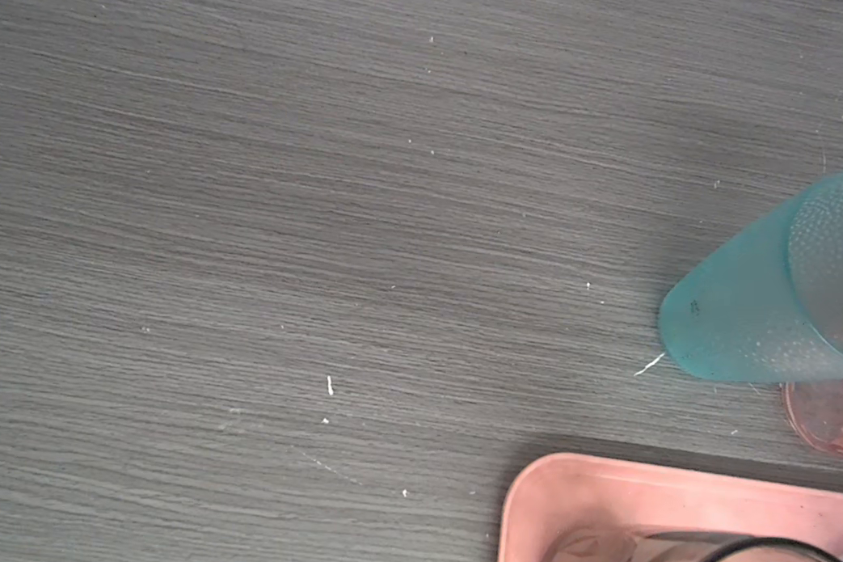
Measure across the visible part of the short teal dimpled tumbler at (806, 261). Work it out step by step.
True span ≈ 7.3 cm
Edges: (800, 193), (817, 379)
Span in pixels = √((817 − 800)² + (379 − 193)²) = 187 px
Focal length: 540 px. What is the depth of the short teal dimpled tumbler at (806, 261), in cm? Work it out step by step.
Distance from the camera = focal length × true span / span in pixels = 540 × 7.3 / 187 = 21.1 cm
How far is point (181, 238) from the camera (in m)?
0.30
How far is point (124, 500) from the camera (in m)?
0.27
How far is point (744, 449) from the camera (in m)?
0.32
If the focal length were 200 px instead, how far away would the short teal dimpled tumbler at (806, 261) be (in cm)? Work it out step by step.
Distance from the camera = focal length × true span / span in pixels = 200 × 7.3 / 187 = 7.8 cm
